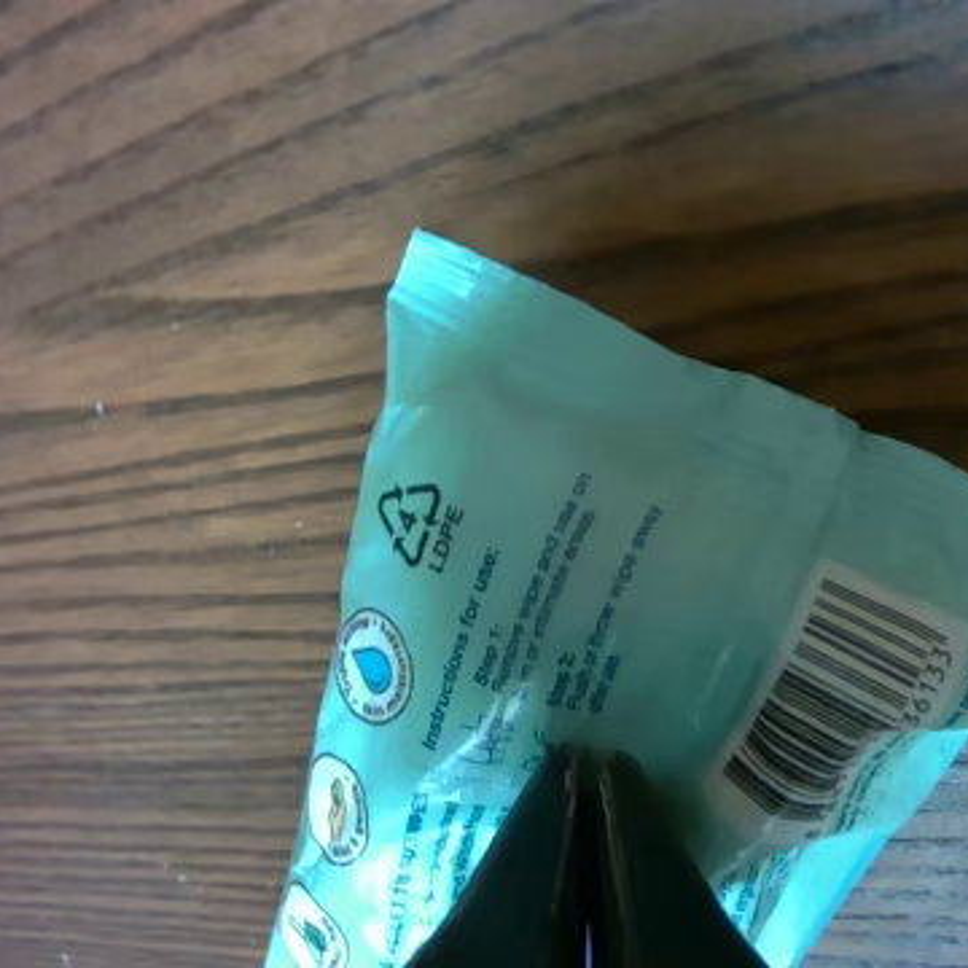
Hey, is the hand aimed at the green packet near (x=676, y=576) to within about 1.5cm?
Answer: No
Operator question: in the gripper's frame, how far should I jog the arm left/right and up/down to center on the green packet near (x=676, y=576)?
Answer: Right 0.9cm, up 2.5cm
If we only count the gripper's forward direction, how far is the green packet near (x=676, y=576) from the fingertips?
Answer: 0.6cm
